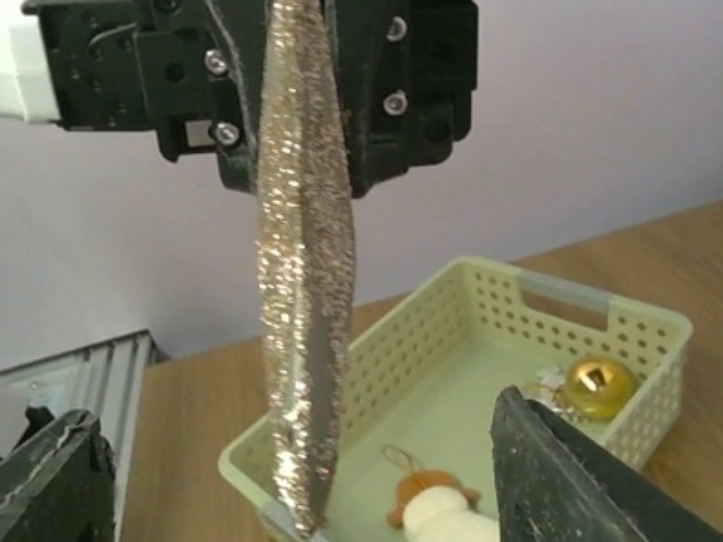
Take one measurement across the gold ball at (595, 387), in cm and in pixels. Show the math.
Actual span ≈ 4.8 cm
Edge pixels: (577, 409), (619, 361)
Span in pixels = √((619 - 577)² + (409 - 361)²) = 64 px
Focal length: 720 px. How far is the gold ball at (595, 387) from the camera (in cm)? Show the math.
Distance = focal length × actual span / span in pixels = 720 × 4.8 / 64 = 54.0 cm
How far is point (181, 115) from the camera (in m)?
0.23
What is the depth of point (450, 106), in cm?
21.6
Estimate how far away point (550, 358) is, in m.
0.61
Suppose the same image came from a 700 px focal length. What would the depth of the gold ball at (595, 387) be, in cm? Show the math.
Distance = focal length × actual span / span in pixels = 700 × 4.8 / 64 = 52.5 cm
